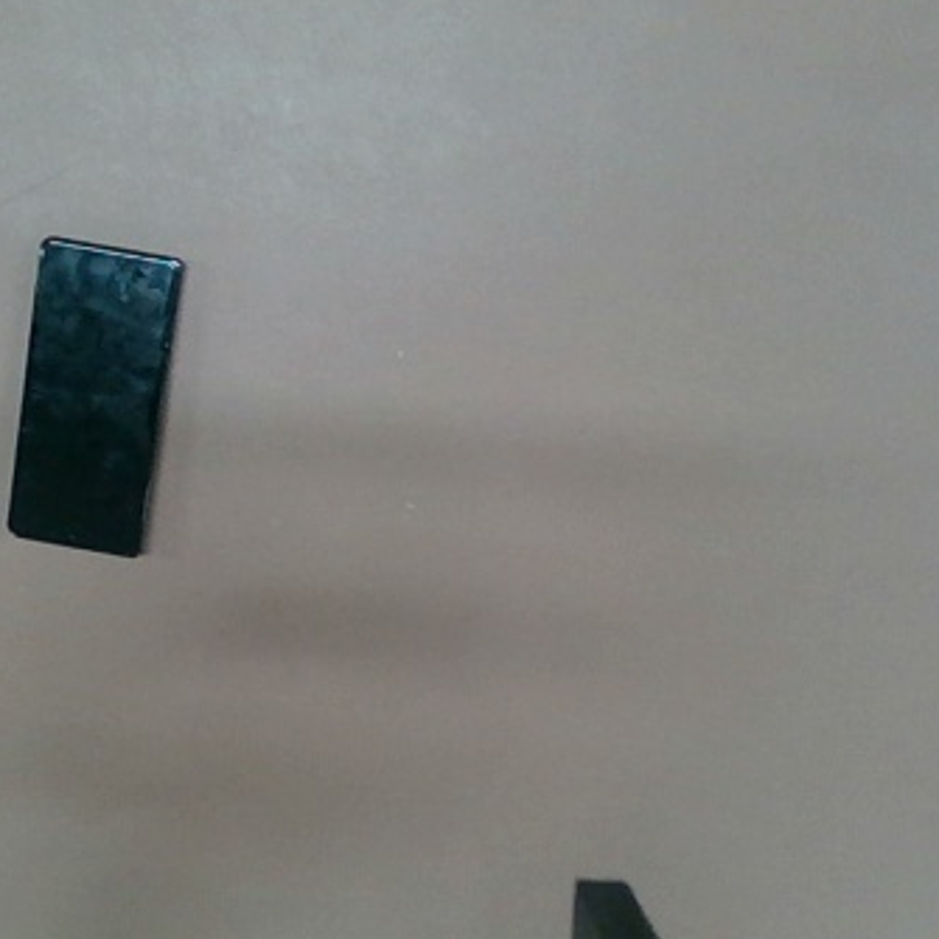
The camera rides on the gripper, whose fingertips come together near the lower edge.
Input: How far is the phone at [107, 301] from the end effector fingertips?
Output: 43.2 cm
